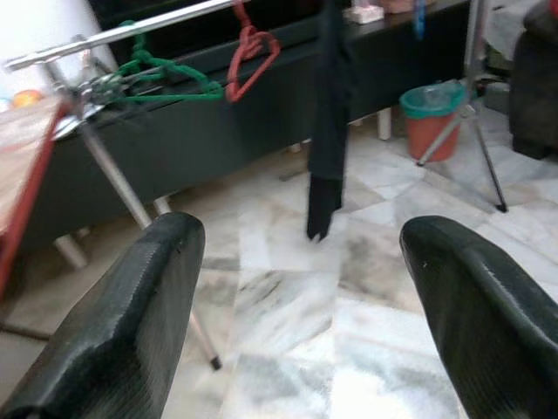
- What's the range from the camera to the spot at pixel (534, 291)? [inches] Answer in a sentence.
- The z-distance from the camera to the spot at pixel (534, 291) is 2.5 inches.
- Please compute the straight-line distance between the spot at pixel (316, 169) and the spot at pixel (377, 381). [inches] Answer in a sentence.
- The direct distance between the spot at pixel (316, 169) and the spot at pixel (377, 381) works out to 21.0 inches.
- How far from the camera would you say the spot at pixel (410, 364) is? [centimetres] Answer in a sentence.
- The spot at pixel (410, 364) appears at a camera distance of 84.9 centimetres.
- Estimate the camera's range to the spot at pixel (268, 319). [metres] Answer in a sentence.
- Relative to the camera, the spot at pixel (268, 319) sits at a depth of 1.036 metres.
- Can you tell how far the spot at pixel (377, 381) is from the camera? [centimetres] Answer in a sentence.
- The spot at pixel (377, 381) lies at roughly 83.2 centimetres from the camera.
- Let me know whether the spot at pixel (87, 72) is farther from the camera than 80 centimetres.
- Yes
